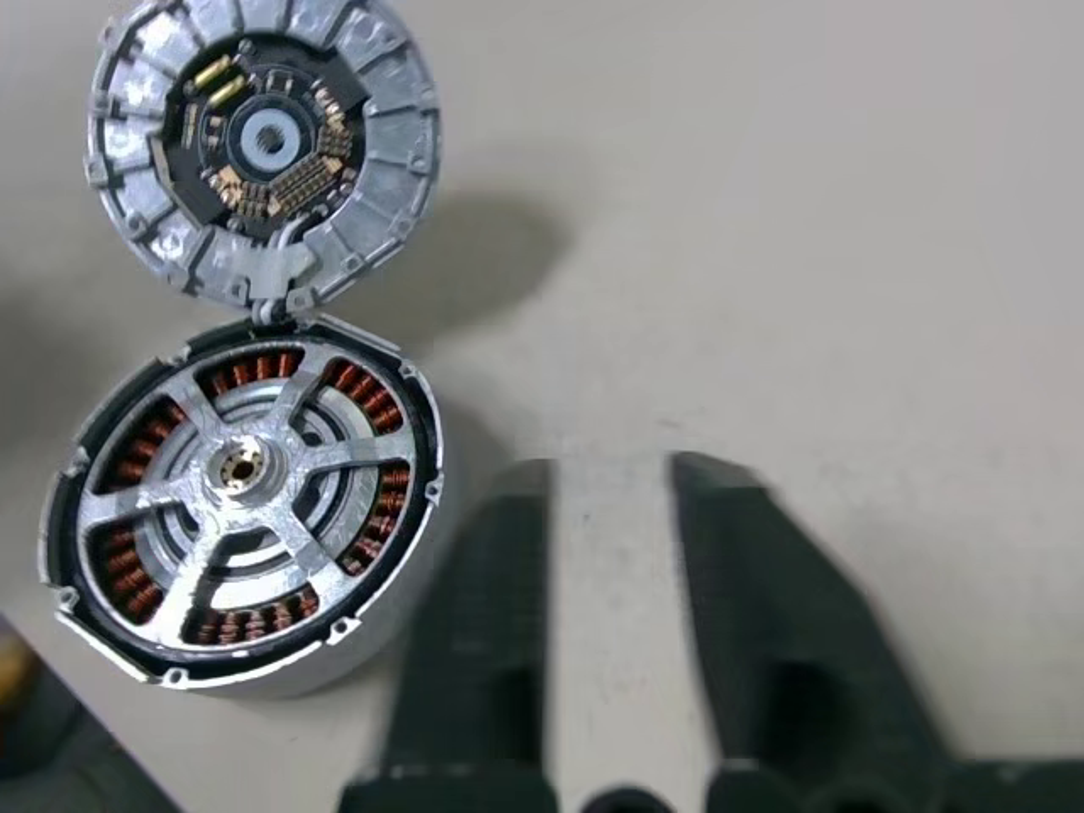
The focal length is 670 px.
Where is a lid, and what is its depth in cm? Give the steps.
Location: (265, 134)
Endpoints: (87, 161), (437, 161)
Span in the image = 437 - 87 = 350 px
Real span ~ 9.0 cm
Depth = focal length * real span / span in the image = 670 * 9.0 / 350 = 17.2 cm
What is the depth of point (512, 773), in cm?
5.5
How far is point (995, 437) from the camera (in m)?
0.172
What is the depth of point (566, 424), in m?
0.187
